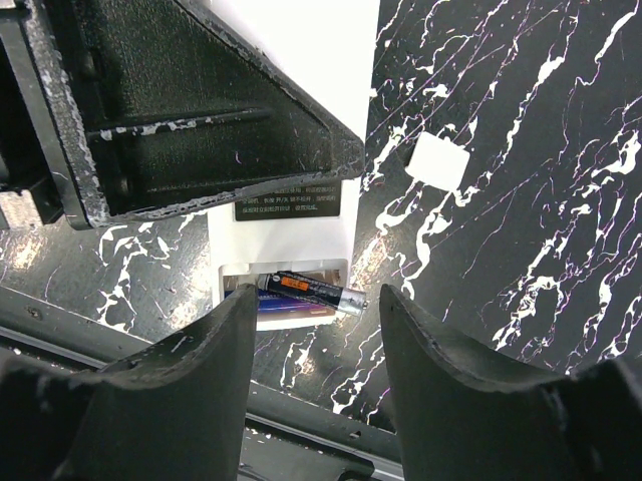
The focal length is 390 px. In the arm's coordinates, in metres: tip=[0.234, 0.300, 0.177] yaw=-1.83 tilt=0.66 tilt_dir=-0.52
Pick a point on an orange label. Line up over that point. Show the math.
Orange label: pixel (292, 282)
Where the gripper would land: (320, 295)
Offset right in the picture ≈ -0.011 m
Offset up in the picture ≈ 0.005 m
Picture right, in the arm's axes = (cos(yaw), sin(yaw)) = (cos(-1.83), sin(-1.83)) = (-0.256, -0.967)
Picture up, in the arm's axes = (-sin(yaw), cos(yaw)) = (0.967, -0.256)
Move = offset right × picture right + offset up × picture up = -0.011 × (-0.256, -0.967) + 0.005 × (0.967, -0.256) = (0.008, 0.009) m
New position = tip + move = (0.234, 0.300) + (0.008, 0.009) = (0.242, 0.309) m
Distance to move = √(0.008² + 0.009²) = 0.012 m
Already lined up (within 0.02 m)? 0.012 < 0.02, so yes
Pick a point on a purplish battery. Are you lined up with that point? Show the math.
Purplish battery: pixel (280, 303)
Where the gripper would land: (320, 295)
Offset right in the picture ≈ -0.015 m
Offset up in the picture ≈ -0.004 m
Picture right, in the arm's axes = (cos(yaw), sin(yaw)) = (cos(-1.83), sin(-1.83)) = (-0.256, -0.967)
Picture up, in the arm's axes = (-sin(yaw), cos(yaw)) = (0.967, -0.256)
Move = offset right × picture right + offset up × picture up = -0.015 × (-0.256, -0.967) + (-0.004) × (0.967, -0.256) = (0.000, 0.016) m
New position = tip + move = (0.234, 0.300) + (0.000, 0.016) = (0.234, 0.316) m
Distance to move = √(0.000² + 0.016²) = 0.016 m
Lined up (within 0.02 m)? 0.016 < 0.02, so yes
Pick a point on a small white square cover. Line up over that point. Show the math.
Small white square cover: pixel (441, 160)
Where the gripper would land: (320, 295)
Offset right in the picture ≈ 0.132 m
Offset up in the picture ≈ 0.044 m
Picture right, in the arm's axes = (cos(yaw), sin(yaw)) = (cos(-1.83), sin(-1.83)) = (-0.256, -0.967)
Picture up, in the arm's axes = (-sin(yaw), cos(yaw)) = (0.967, -0.256)
Move = offset right × picture right + offset up × picture up = 0.132 × (-0.256, -0.967) + 0.044 × (0.967, -0.256) = (0.009, -0.139) m
New position = tip + move = (0.234, 0.300) + (0.009, -0.139) = (0.243, 0.161) m
Distance to move = √(0.009² + (-0.139)²) = 0.139 m
Already lined up (within 0.02 m)? 0.139 ≥ 0.02, so no
